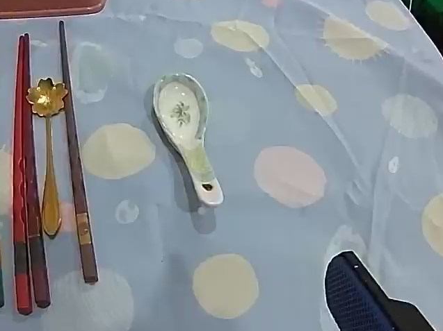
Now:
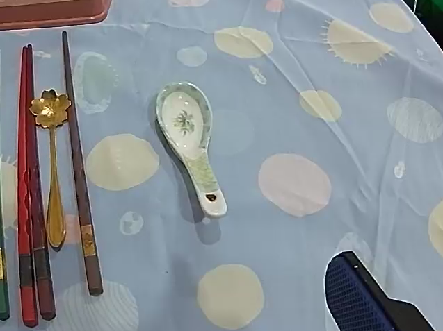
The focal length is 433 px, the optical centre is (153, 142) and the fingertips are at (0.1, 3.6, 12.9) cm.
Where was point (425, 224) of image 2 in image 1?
[418, 219]
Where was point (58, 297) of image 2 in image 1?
[52, 285]
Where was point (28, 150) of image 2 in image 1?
[24, 138]
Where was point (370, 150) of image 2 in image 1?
[365, 144]
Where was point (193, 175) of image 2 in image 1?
[189, 165]
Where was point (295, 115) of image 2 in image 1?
[290, 108]
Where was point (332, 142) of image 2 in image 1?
[327, 136]
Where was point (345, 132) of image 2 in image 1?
[341, 126]
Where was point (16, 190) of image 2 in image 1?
[11, 178]
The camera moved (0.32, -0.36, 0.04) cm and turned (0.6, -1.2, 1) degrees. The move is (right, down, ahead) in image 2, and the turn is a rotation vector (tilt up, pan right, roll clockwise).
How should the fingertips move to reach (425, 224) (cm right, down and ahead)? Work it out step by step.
Match in image 1: (418, 219)
Lens distortion: too large to triangulate
Depth by eye ~ 22.7 cm
Right of the camera ~ 16.9 cm
Down from the camera ~ 5.1 cm
From the fingertips = (right, down, depth) - fingertips = (16.9, 5.1, 22.7) - (0.1, 3.6, 12.9) = (16.8, 1.5, 9.8) cm
Between the fingers? no
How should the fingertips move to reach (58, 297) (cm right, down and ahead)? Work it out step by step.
Match in image 1: (52, 285)
Lens distortion: too large to triangulate
Depth by eye ~ 21.0 cm
Right of the camera ~ -4.9 cm
Down from the camera ~ 8.1 cm
From the fingertips = (right, down, depth) - fingertips = (-4.9, 8.1, 21.0) - (0.1, 3.6, 12.9) = (-5.0, 4.5, 8.1) cm
Between the fingers? no
